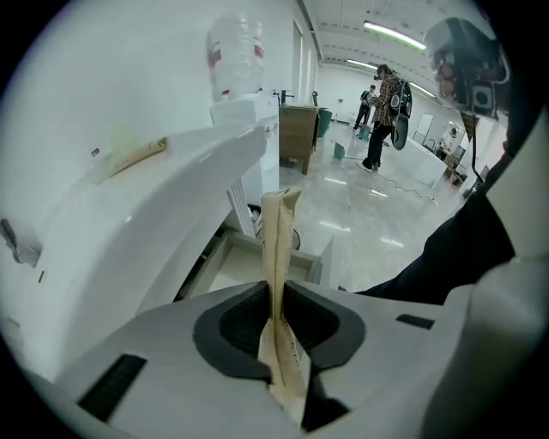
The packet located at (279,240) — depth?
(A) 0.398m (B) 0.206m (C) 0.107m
(C) 0.107m
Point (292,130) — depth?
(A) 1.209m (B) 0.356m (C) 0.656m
(A) 1.209m
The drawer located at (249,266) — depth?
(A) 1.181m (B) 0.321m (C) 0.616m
(B) 0.321m
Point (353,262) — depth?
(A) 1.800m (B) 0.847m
(B) 0.847m
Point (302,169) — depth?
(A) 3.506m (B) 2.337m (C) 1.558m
(C) 1.558m
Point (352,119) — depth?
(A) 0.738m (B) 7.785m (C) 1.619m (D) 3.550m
(D) 3.550m
